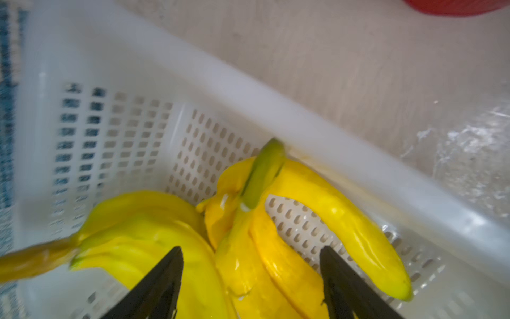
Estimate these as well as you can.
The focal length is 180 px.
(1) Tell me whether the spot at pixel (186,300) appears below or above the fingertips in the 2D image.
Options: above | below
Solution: below
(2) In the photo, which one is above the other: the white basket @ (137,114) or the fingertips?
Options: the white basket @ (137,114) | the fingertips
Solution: the white basket @ (137,114)
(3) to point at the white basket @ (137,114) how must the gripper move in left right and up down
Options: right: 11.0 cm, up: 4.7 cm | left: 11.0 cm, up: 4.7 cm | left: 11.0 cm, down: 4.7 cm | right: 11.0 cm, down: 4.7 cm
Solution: left: 11.0 cm, up: 4.7 cm
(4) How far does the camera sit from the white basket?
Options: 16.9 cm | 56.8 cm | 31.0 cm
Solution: 16.9 cm
